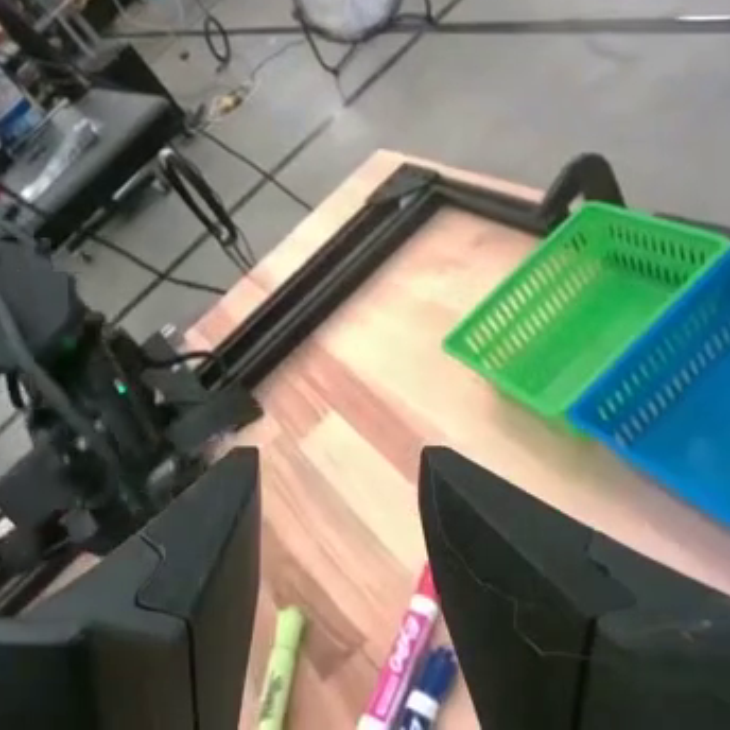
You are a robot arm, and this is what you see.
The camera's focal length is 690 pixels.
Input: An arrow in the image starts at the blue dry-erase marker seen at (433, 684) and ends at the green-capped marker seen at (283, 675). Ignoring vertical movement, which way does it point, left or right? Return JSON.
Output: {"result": "left"}
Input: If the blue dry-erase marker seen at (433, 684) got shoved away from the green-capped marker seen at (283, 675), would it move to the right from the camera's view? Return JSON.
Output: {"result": "yes"}
